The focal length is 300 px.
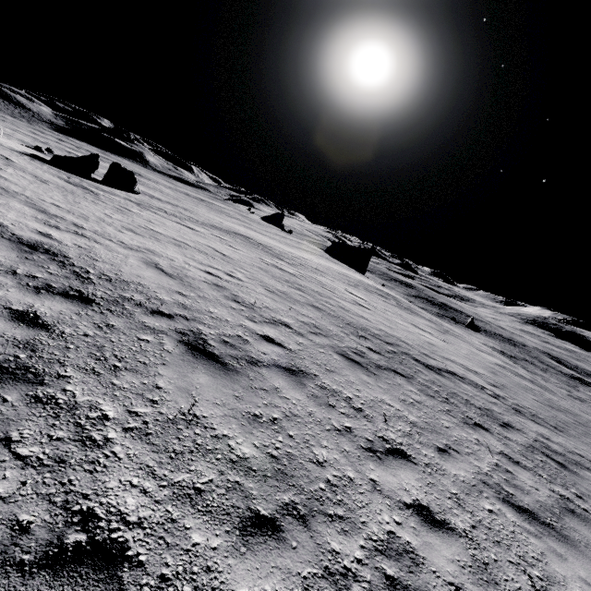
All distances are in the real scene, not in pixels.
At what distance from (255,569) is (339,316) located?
962 cm

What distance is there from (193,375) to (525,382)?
20422 mm

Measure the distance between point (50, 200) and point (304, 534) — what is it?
12557mm

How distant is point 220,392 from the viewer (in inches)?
166

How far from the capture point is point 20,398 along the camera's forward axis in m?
2.86

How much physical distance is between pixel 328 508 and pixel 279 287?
9.28 m

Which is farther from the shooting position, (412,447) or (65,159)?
(65,159)

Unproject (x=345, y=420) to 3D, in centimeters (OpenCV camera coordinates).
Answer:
(84, 208, 491)

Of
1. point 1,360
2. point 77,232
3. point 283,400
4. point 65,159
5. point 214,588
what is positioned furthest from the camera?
point 65,159

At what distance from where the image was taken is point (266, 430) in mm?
3895

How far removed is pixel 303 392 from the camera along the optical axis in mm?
5156

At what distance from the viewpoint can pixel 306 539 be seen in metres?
2.76

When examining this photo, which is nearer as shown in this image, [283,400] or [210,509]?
[210,509]

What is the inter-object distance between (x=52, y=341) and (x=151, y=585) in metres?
3.10

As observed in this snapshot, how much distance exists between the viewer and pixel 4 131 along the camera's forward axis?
35375mm

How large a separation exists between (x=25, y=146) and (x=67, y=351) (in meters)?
36.9

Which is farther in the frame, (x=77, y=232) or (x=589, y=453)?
(x=589, y=453)

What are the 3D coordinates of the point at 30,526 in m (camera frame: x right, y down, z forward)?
(-1.81, 1.58, 2.02)

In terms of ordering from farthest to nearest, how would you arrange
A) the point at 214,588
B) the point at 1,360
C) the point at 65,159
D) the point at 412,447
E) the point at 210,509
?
the point at 65,159 > the point at 412,447 > the point at 1,360 > the point at 210,509 > the point at 214,588

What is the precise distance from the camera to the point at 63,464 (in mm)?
2471

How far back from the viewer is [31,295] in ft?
14.7

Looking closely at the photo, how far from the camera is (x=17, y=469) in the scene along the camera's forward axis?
2299 mm

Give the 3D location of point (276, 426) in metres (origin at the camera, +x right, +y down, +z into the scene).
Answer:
(-0.26, 1.80, 4.06)
